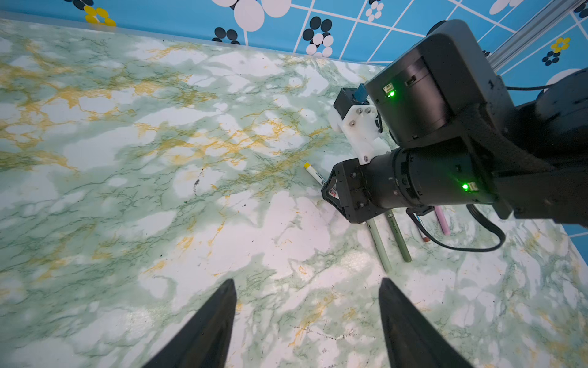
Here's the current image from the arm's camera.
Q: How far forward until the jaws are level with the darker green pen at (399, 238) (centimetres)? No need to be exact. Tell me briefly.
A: 18 cm ahead.
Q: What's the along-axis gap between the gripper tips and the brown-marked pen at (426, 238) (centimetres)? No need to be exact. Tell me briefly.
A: Still 20 cm.
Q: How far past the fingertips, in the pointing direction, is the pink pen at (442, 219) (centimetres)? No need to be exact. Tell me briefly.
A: 23 cm more.
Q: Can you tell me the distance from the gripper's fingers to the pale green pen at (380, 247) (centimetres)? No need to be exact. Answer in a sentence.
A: It measures 25 cm.
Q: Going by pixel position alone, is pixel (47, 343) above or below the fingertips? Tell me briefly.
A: Pixel (47, 343) appears below the fingertips in the camera image.
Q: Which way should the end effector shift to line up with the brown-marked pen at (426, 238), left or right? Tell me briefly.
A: Looks like right.
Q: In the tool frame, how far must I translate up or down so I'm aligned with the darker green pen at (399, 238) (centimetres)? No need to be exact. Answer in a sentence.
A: In gripper coordinates, the vertical correction needed to align with the darker green pen at (399, 238) is 15 cm down.
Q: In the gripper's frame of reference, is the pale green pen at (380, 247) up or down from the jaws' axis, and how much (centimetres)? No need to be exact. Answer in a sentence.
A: The gripper's vertical error to the pale green pen at (380, 247), expressed in its own frame, is 15 cm down.
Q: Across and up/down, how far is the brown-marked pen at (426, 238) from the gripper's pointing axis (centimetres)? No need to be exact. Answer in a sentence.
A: Go 20 cm to the right and 16 cm down.
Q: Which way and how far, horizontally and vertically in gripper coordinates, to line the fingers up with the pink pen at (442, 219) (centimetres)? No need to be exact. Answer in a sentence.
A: To line the gripper up with the pink pen at (442, 219) in its own frame, it should move 25 cm to the right and 16 cm down.
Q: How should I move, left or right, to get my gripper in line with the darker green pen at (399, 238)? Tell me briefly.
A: From what I can see, right.
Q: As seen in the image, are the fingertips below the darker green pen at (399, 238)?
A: Yes.
